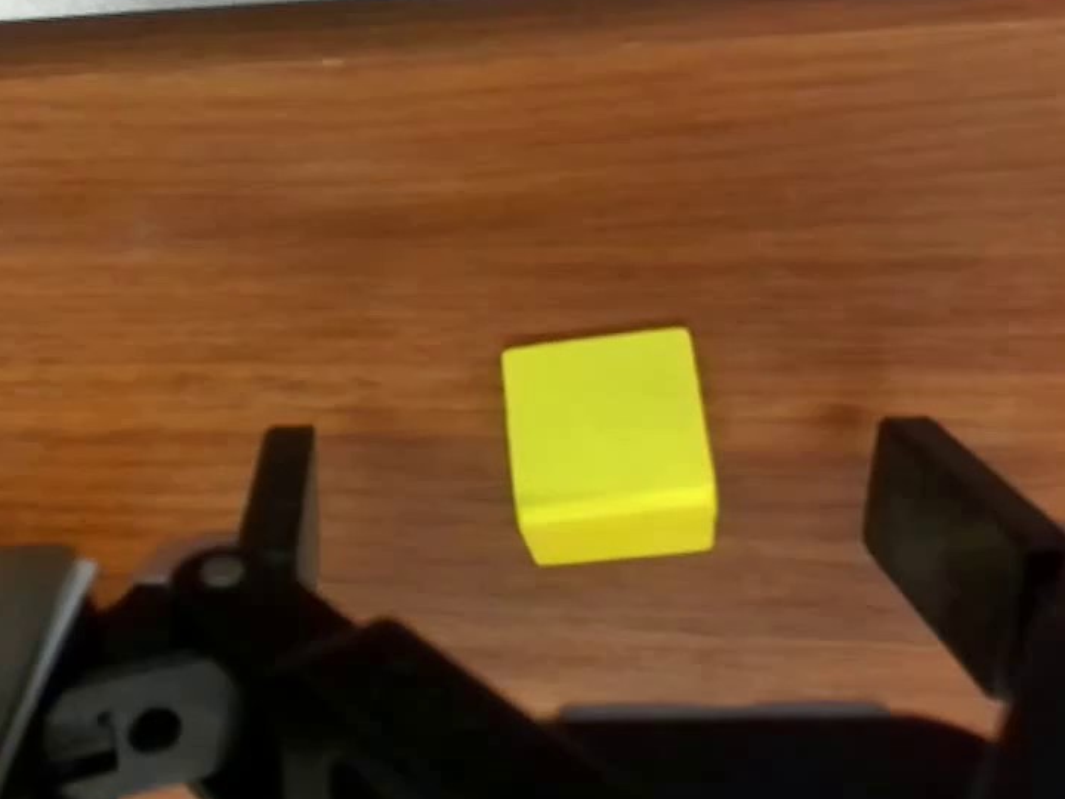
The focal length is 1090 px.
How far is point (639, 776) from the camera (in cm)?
8.4
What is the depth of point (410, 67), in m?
0.167
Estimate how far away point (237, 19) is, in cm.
17.6
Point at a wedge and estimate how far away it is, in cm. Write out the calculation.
Pixel: (608, 441)
Edge pixels: (597, 336), (622, 559)
Apparent size = √((622 - 597)² + (559 - 336)²) = 224 px
Actual size ≈ 3.8 cm
Depth = focal length · actual size / apparent size = 1090 · 3.8 / 224 = 18.5 cm
